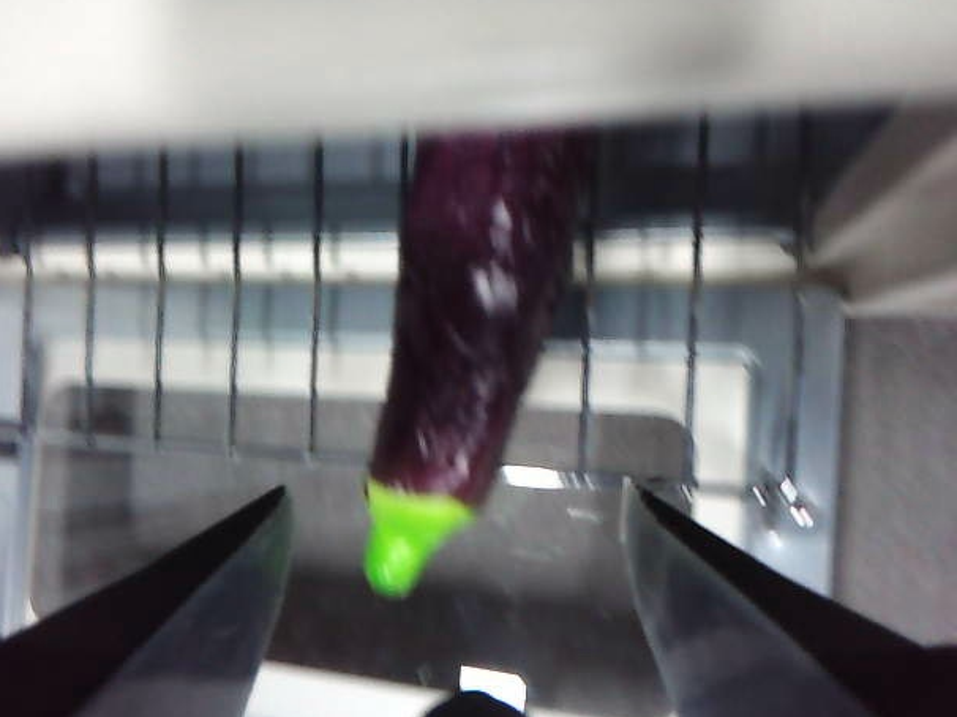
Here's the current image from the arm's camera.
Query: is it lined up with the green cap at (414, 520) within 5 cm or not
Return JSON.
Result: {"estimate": true}
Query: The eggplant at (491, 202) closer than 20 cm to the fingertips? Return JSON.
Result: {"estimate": true}
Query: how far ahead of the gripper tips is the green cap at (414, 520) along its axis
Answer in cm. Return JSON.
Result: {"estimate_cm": 2.8}
